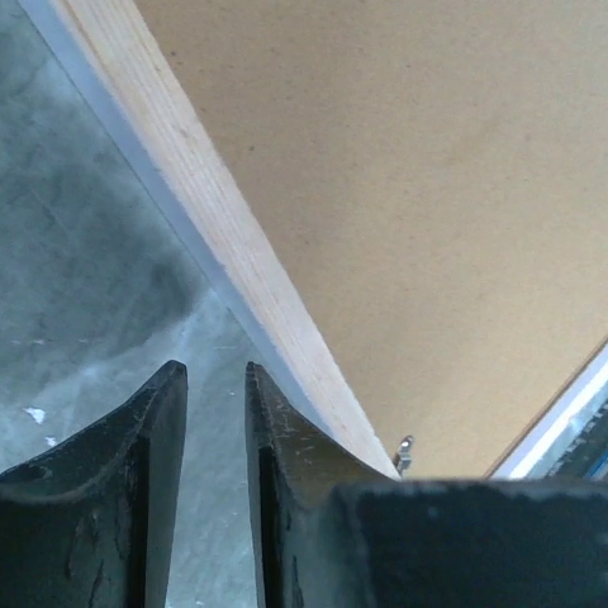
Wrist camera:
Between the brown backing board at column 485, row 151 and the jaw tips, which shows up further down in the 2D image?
the jaw tips
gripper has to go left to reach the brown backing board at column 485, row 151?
no
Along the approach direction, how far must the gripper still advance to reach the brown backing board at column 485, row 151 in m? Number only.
0.09
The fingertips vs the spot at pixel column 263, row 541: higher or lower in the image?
higher
